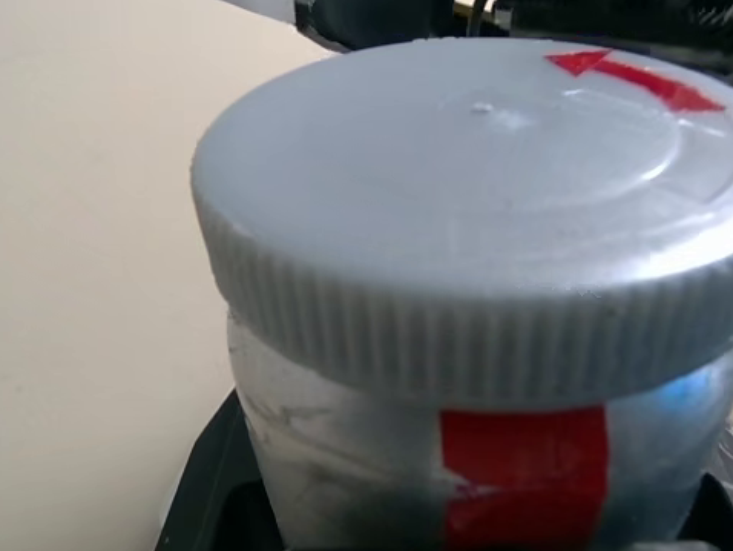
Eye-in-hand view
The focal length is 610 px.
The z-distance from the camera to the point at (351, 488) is six centimetres.
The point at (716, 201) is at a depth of five centimetres.
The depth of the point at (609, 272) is five centimetres.
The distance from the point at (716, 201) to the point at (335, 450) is four centimetres.
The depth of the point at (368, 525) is six centimetres.
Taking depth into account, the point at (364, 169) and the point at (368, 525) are four centimetres apart.
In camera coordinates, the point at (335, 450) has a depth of six centimetres.
